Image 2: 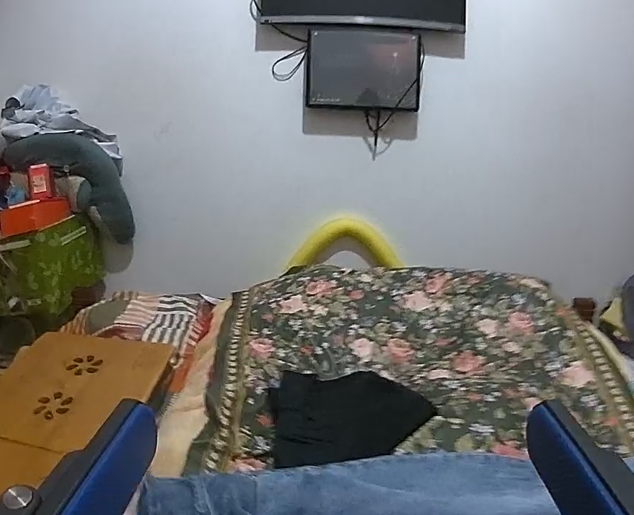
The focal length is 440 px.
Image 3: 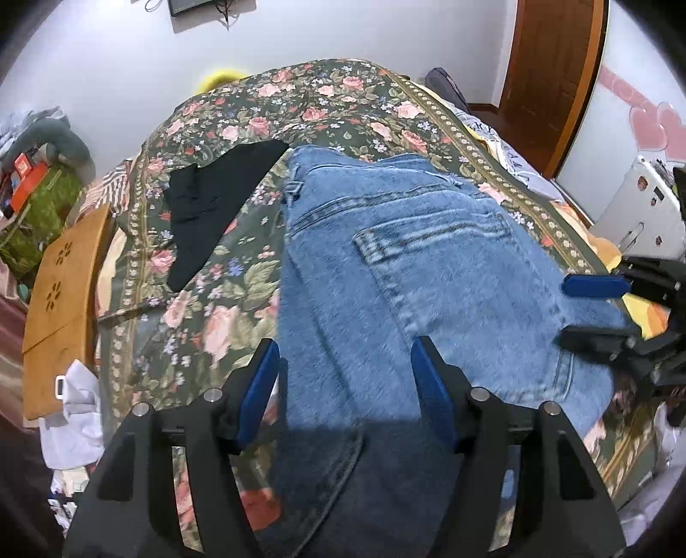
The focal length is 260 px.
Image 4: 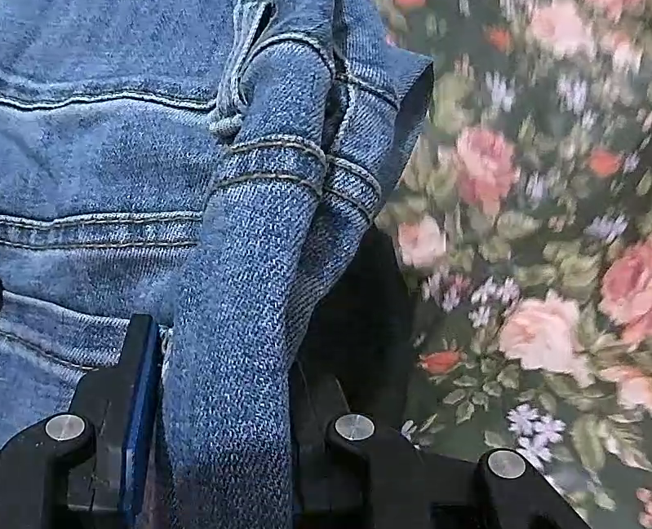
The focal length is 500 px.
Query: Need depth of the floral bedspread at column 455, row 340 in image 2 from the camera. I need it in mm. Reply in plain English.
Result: It's about 792 millimeters away.
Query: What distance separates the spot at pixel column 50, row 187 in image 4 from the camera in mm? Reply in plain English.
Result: Roughly 146 millimeters from the viewpoint.
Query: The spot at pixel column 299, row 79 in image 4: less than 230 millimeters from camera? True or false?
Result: true
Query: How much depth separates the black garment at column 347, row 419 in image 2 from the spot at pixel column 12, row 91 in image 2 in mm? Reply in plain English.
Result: It's 890 millimeters farther away.
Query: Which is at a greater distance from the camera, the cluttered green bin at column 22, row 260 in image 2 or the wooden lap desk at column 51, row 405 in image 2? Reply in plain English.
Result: the cluttered green bin
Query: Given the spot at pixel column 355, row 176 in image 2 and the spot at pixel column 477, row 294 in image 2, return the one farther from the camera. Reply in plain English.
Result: The spot at pixel column 355, row 176 in image 2 is the farther one.
